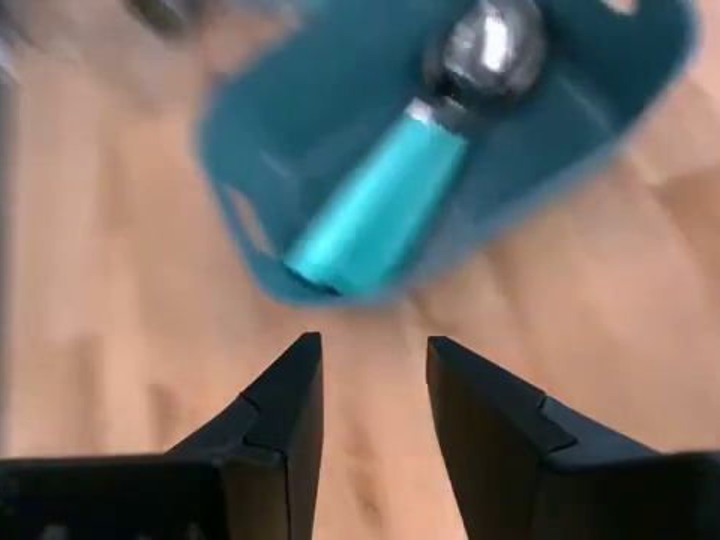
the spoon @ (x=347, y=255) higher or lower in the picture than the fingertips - higher
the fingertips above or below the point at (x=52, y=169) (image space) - below
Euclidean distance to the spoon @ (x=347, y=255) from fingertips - 0.13 meters
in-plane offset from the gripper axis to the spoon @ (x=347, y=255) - left: 0.01 meters; down: 0.02 meters
